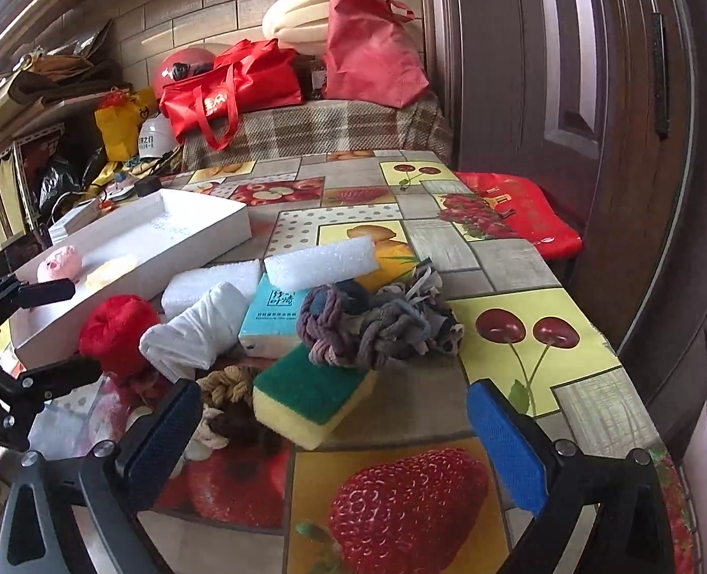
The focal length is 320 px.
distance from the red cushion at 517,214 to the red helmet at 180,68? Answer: 103.9 centimeters
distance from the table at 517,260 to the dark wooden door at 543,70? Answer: 61.1 centimeters
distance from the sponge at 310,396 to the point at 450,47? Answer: 89.5 centimeters
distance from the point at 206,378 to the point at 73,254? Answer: 32.4 centimeters
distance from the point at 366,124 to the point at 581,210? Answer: 53.4 centimeters
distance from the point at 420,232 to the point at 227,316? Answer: 23.3 centimeters
